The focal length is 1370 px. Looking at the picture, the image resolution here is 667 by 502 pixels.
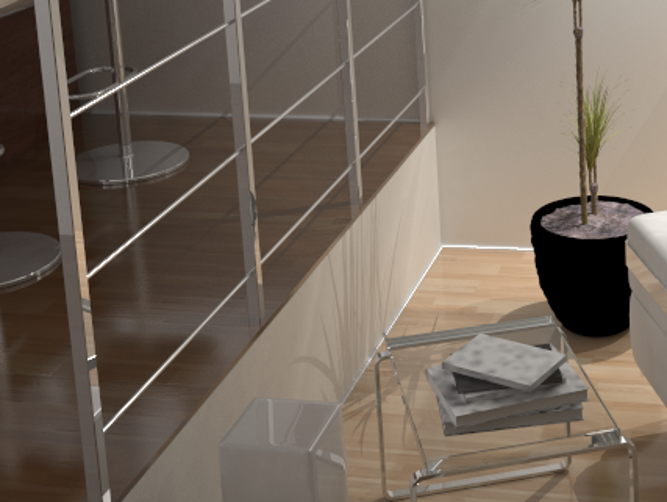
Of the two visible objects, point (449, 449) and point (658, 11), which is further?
point (658, 11)

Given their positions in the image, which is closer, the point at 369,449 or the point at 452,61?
the point at 369,449

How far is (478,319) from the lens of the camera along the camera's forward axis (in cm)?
429

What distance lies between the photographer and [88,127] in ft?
16.2

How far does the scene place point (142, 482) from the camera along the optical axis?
280cm

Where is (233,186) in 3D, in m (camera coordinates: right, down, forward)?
(-0.30, -0.20, 4.23)

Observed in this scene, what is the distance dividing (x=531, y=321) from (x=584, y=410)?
436 mm

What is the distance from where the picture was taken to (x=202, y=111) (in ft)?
16.2

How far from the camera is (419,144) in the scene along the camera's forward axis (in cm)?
451

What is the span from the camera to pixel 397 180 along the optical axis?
430 cm

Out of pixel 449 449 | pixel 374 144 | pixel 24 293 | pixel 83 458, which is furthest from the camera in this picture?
pixel 374 144

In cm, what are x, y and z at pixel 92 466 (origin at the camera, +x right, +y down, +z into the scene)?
(-42, 37, 267)

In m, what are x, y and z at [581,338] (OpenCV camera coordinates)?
(0.73, 0.26, 4.11)

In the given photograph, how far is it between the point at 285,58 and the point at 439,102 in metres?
0.57

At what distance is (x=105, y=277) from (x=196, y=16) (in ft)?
4.72

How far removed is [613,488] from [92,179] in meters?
1.88

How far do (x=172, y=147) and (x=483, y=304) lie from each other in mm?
1130

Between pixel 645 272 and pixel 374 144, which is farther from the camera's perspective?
pixel 374 144

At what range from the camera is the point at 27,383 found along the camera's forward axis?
10.4ft

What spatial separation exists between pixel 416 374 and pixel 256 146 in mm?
1625

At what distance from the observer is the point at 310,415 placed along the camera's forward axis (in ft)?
9.39

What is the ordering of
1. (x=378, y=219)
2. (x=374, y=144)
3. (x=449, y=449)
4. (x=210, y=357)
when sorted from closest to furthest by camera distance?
(x=449, y=449)
(x=210, y=357)
(x=378, y=219)
(x=374, y=144)

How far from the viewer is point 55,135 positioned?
2.43 meters
